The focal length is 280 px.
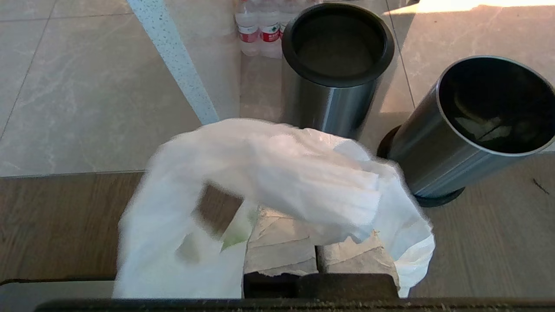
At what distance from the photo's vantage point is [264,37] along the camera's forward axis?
83.8 centimetres

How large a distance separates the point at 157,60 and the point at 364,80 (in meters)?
0.714

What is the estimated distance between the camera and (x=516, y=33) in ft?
2.994

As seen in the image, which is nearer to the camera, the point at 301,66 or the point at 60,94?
the point at 301,66

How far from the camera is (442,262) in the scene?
65.3 cm

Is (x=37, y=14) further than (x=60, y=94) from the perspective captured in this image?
Yes

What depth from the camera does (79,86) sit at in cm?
88.4

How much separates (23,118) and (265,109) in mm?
734

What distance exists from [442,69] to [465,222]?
472 mm

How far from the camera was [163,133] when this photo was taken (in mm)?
803

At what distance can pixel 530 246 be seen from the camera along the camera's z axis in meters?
0.664

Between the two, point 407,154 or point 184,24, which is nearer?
point 184,24

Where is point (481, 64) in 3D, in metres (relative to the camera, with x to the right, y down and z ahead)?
(0.381, -0.172, 0.515)

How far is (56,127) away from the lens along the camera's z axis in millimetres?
828

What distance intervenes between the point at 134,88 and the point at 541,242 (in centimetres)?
118.2

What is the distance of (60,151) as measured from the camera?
79.4 cm

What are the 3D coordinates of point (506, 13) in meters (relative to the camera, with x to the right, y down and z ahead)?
(0.789, -0.492, 0.948)

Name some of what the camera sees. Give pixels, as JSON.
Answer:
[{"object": "trash bag", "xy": [277, 191]}, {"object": "steel bin", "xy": [468, 130]}]
